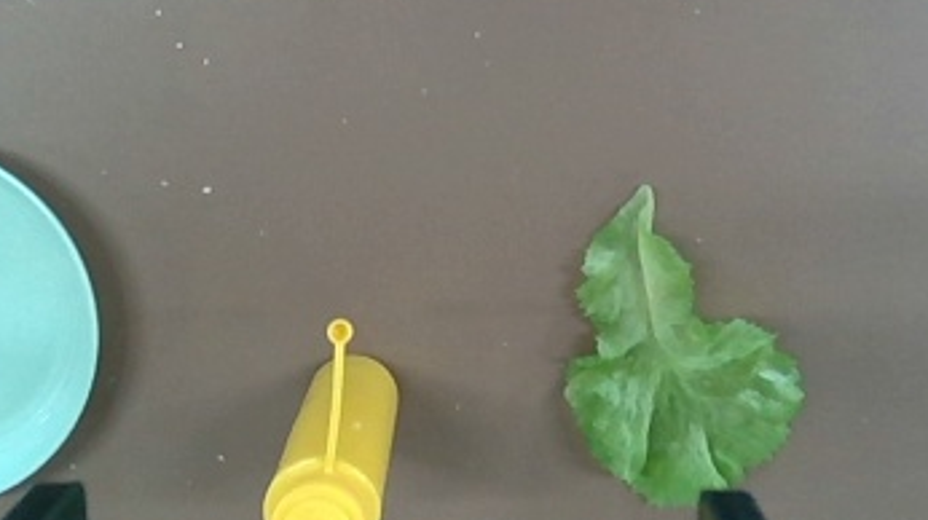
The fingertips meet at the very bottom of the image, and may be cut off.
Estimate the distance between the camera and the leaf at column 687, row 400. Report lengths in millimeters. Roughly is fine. 549 mm
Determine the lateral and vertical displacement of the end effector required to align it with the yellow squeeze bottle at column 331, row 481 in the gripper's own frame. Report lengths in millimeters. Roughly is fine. left by 43 mm / down by 106 mm
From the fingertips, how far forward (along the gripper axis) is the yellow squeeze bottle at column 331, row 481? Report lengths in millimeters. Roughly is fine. 239 mm
